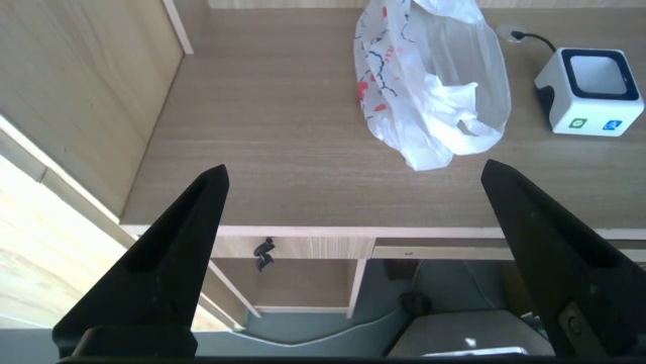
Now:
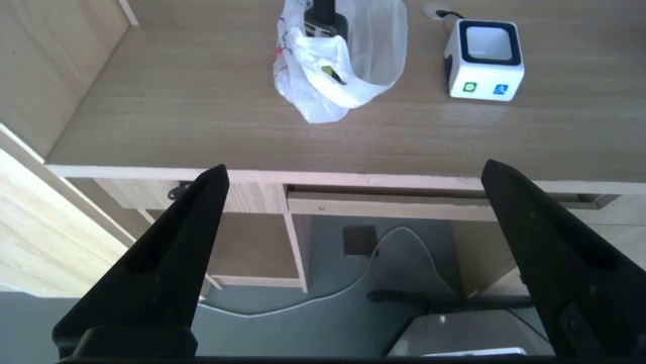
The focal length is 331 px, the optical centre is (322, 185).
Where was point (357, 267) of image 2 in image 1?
[401, 290]
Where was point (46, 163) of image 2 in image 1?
[122, 223]
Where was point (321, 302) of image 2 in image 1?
[365, 328]
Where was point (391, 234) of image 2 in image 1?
hidden
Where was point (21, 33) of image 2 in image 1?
[98, 82]
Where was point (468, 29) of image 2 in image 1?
[572, 59]
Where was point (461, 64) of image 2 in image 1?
[573, 100]
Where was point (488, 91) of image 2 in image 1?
[597, 127]
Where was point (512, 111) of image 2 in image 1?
[624, 148]
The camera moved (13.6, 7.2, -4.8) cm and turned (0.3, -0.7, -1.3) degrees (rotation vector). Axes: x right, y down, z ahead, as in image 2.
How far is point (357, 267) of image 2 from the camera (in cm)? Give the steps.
Same point in image 1: (401, 290)
Lens distortion: small
Corrected for the turn = (401, 290) rotated by (-0.3, 0.7, 1.3) degrees = (403, 294)
Disparity in x = 403 - 357 = 46 px
Pixels from centre = 403 - 322 = 81 px
Depth = (focal length * move right - pixels from centre * move ahead) / disparity = (331 * 13.6 - 81 * (-4.8)) / 46 = (4501.6 - (-388.8)) / 46 = 4890.4 / 46 = 106.3 cm
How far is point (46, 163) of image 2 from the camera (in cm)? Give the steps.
Same point in image 1: (122, 223)
Lens distortion: small
Corrected for the turn = (122, 223) rotated by (-0.3, 0.7, 1.3) degrees = (127, 220)
Disparity in x = 127 - 46 = 81 px
Pixels from centre = 127 - 322 = -195 px
Depth = (focal length * move right - pixels from centre * move ahead) / disparity = (331 * 13.6 - (-195) * (-4.8)) / 81 = (4501.6 - 936) / 81 = 3565.6 / 81 = 44.0 cm
